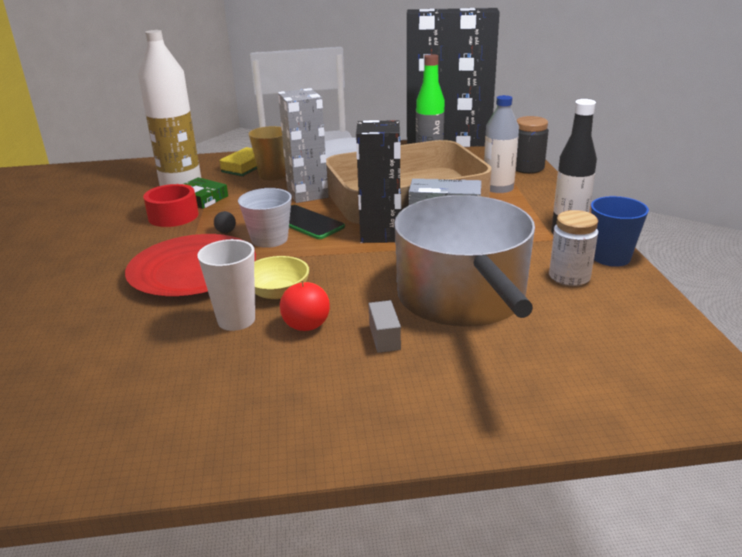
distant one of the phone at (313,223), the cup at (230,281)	phone
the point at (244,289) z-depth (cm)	92.2
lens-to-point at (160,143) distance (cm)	135.8
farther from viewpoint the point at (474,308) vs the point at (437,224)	point at (437,224)
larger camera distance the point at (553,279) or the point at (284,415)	point at (553,279)
